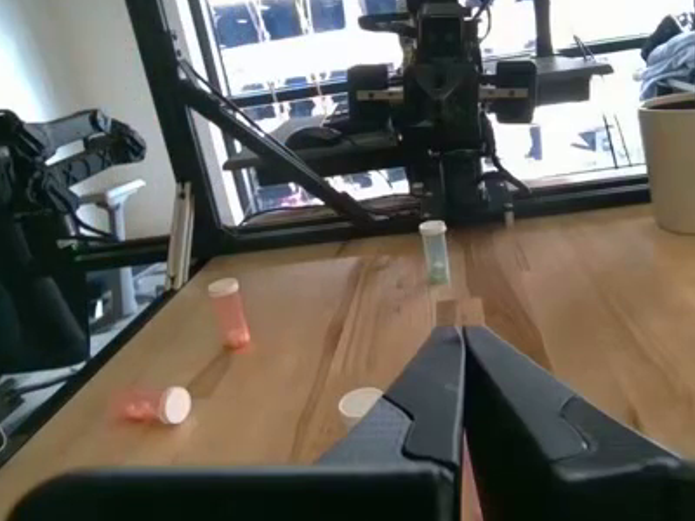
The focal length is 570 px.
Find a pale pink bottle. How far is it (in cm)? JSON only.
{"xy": [223, 290], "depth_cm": 50.1}
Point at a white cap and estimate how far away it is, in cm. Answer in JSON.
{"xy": [172, 414], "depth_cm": 41.6}
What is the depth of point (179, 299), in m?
0.650
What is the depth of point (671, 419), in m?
0.351
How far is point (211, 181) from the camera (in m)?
0.754
